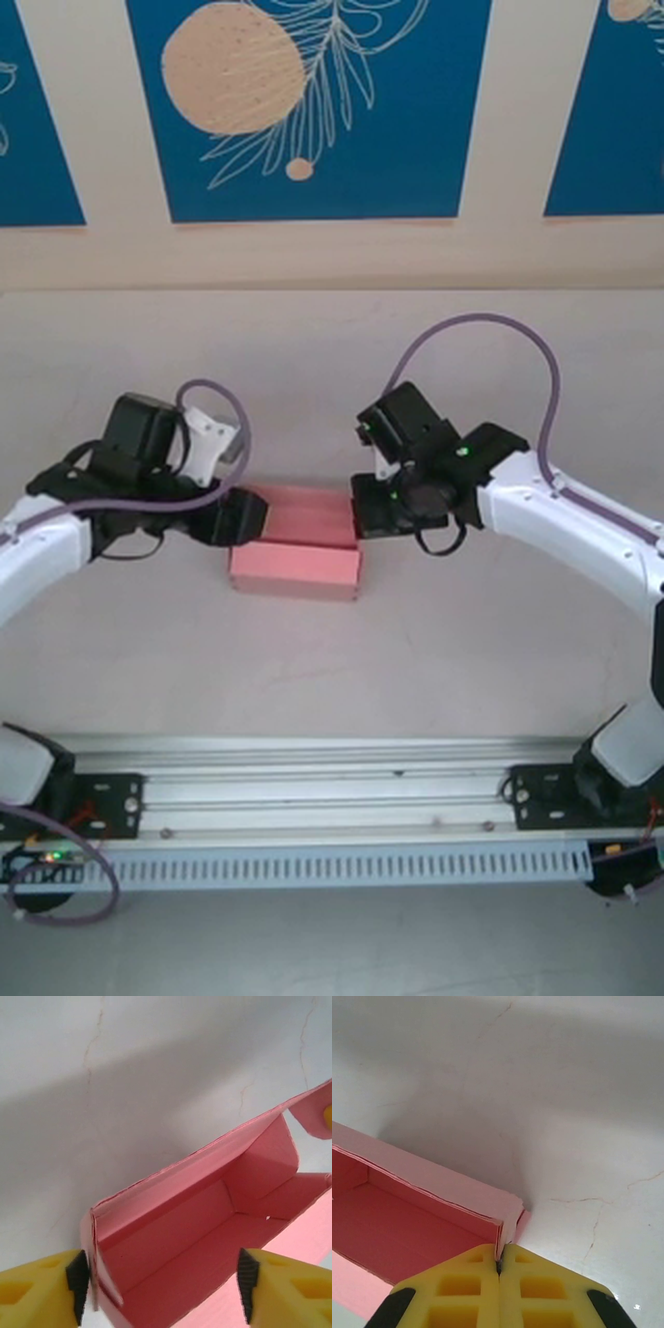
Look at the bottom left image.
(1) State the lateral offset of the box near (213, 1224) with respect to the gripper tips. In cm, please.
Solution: 4.8 centimetres to the right
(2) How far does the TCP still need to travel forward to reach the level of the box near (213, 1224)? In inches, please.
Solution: about 5.1 inches
